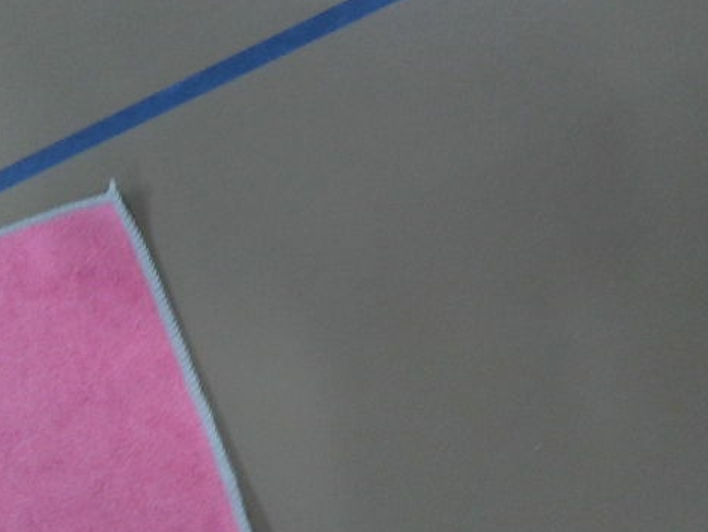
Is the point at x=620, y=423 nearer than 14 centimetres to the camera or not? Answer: no
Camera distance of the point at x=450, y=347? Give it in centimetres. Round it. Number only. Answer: 30
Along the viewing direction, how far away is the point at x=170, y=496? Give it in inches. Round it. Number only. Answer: 13
